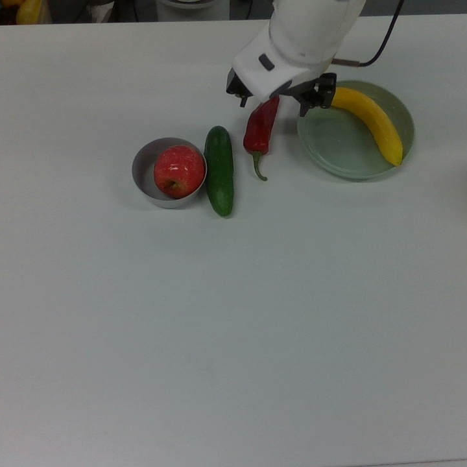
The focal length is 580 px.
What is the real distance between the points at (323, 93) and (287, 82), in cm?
12.9
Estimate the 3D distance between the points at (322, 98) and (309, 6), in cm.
26.8
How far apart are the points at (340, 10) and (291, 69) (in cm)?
10.8
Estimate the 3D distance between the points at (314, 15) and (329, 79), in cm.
21.2
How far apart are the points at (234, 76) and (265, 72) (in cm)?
11.9
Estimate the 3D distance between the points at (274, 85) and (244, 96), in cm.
16.7
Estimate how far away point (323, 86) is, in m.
0.793
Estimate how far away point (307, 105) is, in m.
0.835
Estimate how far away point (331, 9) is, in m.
0.566
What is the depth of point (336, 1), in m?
0.556
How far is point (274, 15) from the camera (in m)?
0.652
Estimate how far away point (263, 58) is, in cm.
66.8
